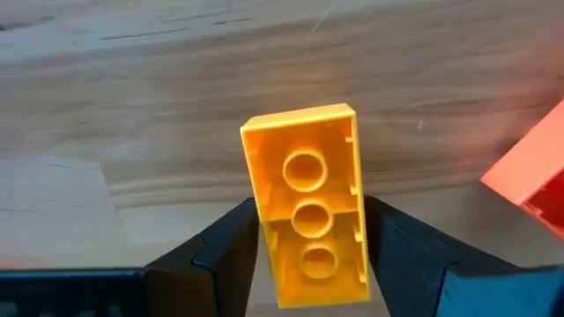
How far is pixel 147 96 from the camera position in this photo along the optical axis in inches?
4.08

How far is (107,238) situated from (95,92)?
62mm

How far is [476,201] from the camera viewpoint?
109 millimetres

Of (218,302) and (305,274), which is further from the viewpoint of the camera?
(305,274)

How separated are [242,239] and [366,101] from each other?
0.06m

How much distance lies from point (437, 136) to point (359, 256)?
0.05 m

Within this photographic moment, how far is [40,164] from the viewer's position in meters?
0.11

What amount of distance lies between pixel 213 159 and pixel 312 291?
0.194ft

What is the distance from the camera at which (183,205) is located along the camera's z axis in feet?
0.38

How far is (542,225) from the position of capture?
111mm

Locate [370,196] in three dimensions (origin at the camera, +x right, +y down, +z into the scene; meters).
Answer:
(0.031, 0.014, 0.106)

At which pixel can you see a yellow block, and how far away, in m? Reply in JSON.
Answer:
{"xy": [305, 204], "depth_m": 0.089}

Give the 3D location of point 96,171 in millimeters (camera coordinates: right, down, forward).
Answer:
(-76, 5, 114)

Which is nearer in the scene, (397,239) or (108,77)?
(397,239)

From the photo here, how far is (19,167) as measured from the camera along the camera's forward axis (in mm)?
115

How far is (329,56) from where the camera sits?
9.6 centimetres

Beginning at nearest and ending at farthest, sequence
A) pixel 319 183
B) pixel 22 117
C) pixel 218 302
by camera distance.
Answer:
pixel 218 302 → pixel 319 183 → pixel 22 117

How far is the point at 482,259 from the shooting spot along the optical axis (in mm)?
61
